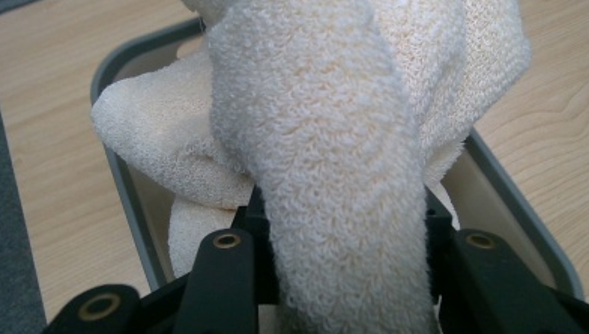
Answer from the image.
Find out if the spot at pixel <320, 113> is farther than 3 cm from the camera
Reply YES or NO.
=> YES
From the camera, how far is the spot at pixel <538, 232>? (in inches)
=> 6.6 in
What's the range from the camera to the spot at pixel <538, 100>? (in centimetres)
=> 29.0 cm
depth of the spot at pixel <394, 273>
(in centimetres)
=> 6.3 cm
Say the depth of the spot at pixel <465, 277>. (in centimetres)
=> 6.4 cm
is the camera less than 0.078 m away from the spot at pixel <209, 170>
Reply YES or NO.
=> NO
